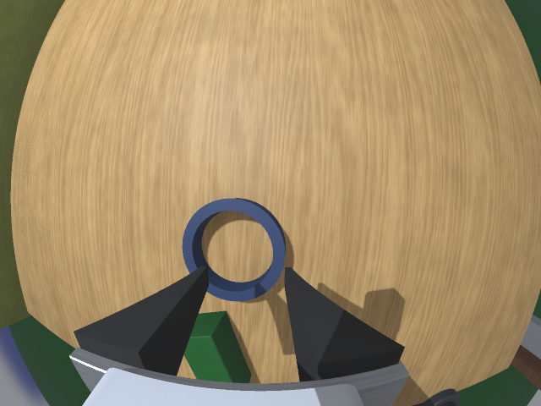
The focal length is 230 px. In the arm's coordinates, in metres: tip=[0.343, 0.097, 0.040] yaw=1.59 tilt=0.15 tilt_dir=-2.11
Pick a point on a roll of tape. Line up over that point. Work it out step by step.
Roll of tape: pixel (218, 282)
Going straight down, the gripper lands at: (263, 245)
Error right in the picture ≈ -0.044 m
Error up in the picture ≈ -0.036 m
Picture right, in the arm's axes = (cos(yaw), sin(yaw)) = (cos(1.59), sin(1.59)) = (-0.019, 1.000)
Picture up, in the arm's axes = (-sin(yaw), cos(yaw)) = (-1.000, -0.019)
Move = error right × picture right + error up × picture up = -0.044 × (-0.019, 1.000) + (-0.036) × (-1.000, -0.019) = (0.037, -0.043) m
Target = tip + move = (0.343, 0.097) + (0.037, -0.043) = (0.380, 0.054) m
Distance to move = √(0.037² + (-0.043)²) = 0.057 m
Lined up to begin with (within 0.02 m)? 0.057 ≥ 0.02, so no
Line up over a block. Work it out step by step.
Block: pixel (215, 350)
Going straight down, the gripper lands at: (263, 245)
Error right in the picture ≈ -0.038 m
Error up in the picture ≈ -0.091 m
Picture right, in the arm's axes = (cos(yaw), sin(yaw)) = (cos(1.59), sin(1.59)) = (-0.019, 1.000)
Picture up, in the arm's axes = (-sin(yaw), cos(yaw)) = (-1.000, -0.019)
Move = error right × picture right + error up × picture up = -0.038 × (-0.019, 1.000) + (-0.091) × (-1.000, -0.019) = (0.092, -0.036) m
Target = tip + move = (0.343, 0.097) + (0.092, -0.036) = (0.435, 0.061) m
Distance to move = √(0.092² + (-0.036)²) = 0.099 m
Lined up to begin with (within 0.02 m)? 0.099 ≥ 0.02, so no
